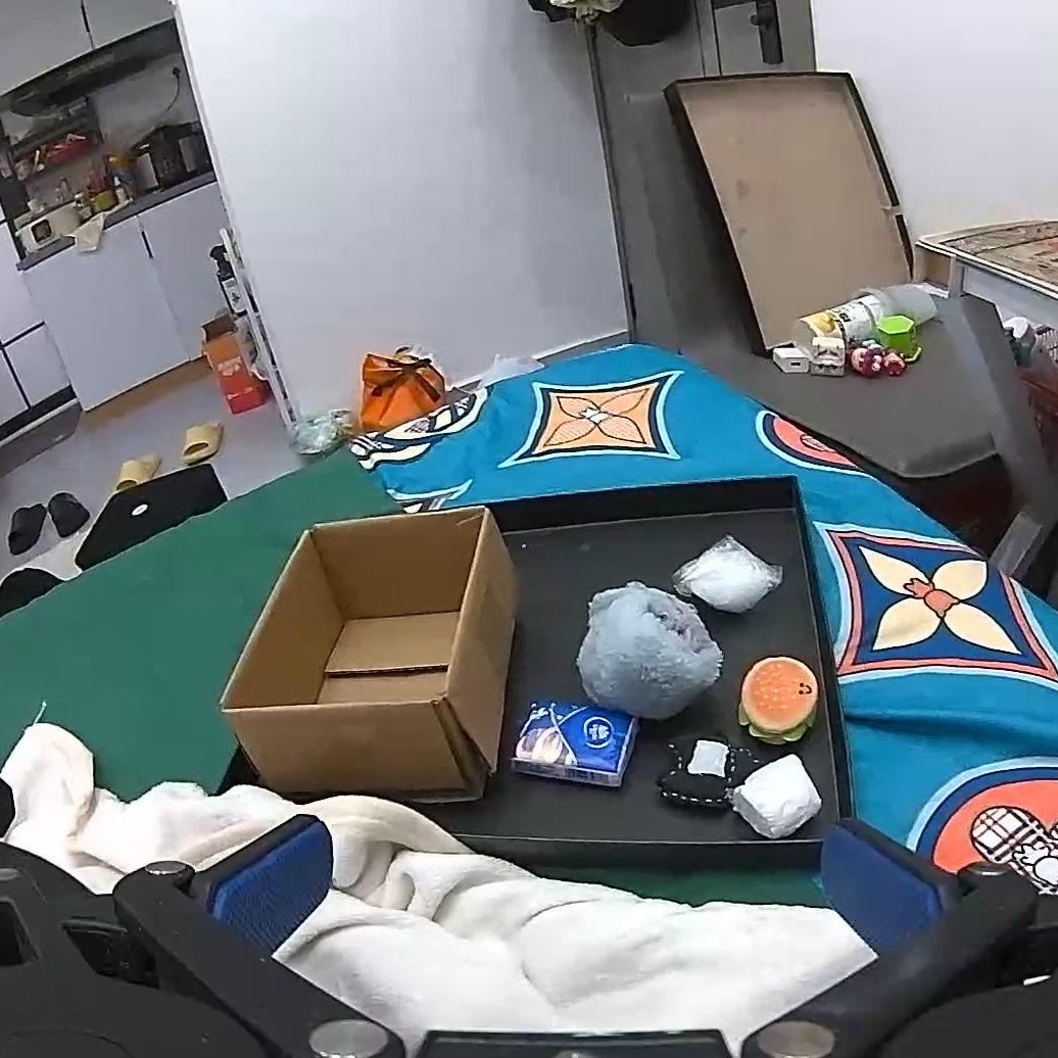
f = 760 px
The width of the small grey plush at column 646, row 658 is 0.087 m.
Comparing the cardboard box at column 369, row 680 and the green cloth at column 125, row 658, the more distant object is the green cloth.
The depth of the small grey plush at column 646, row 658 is 0.457 m.
